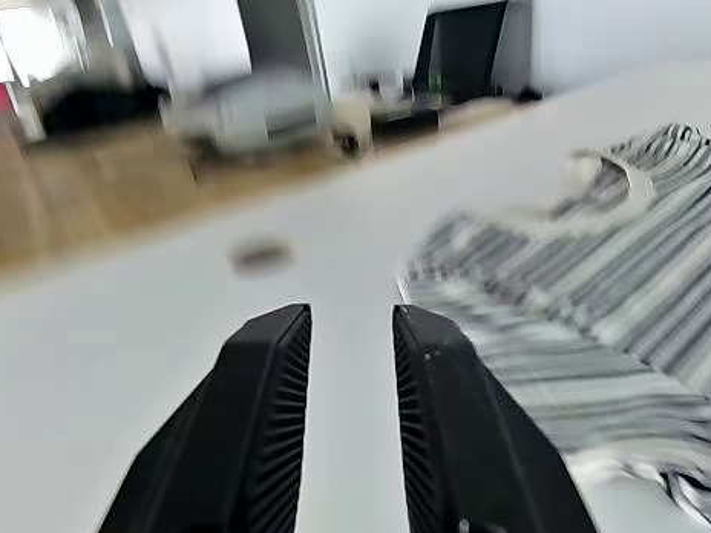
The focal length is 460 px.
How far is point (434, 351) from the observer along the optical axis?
0.069m

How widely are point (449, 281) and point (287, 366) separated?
19.8 centimetres

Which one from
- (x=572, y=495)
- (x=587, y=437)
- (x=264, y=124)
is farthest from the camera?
(x=264, y=124)

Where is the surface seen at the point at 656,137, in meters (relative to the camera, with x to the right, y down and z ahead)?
(0.268, -0.115, 0.417)

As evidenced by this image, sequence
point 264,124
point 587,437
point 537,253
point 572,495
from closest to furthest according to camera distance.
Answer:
point 572,495 → point 587,437 → point 537,253 → point 264,124

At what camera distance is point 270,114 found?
1.891 ft

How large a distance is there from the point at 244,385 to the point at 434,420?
0.088ft

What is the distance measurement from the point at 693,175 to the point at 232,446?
1.327 ft

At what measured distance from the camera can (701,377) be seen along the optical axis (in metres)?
0.173

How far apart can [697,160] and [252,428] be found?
0.432m

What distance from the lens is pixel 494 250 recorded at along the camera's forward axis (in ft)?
0.926

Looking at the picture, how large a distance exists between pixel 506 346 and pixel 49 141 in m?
0.800

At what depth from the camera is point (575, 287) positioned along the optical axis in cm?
23.8

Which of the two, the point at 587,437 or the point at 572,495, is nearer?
the point at 572,495

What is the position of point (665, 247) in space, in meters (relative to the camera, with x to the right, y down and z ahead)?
(0.177, -0.011, 0.263)

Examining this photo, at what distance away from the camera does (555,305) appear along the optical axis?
226 mm

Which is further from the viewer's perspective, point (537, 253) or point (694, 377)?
point (537, 253)

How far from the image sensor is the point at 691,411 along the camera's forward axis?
6.30 inches

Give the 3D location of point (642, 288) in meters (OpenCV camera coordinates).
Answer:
(0.143, 0.011, 0.229)

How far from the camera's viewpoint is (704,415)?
158 millimetres

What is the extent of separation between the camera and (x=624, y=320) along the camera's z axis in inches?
8.16

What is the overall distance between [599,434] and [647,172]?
282mm
